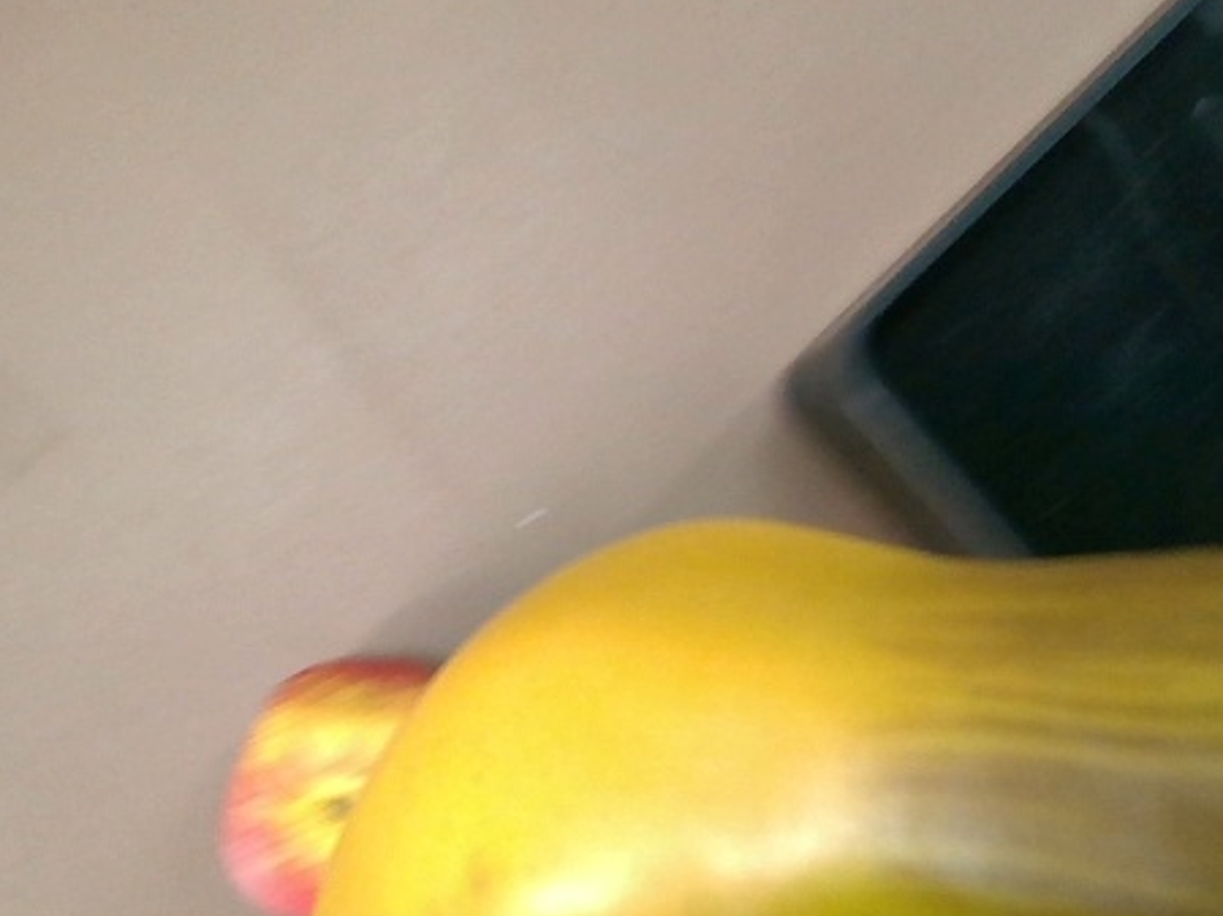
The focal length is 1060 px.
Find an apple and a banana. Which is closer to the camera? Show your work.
Apple: at (324, 727), depth ~ 27.3 cm
Banana: at (751, 759), depth ~ 9.4 cm
Compare the depths: 9.4 < 27.3
Closer: banana
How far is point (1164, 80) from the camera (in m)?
0.346
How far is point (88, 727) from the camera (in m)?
0.325
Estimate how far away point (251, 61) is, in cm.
31.1
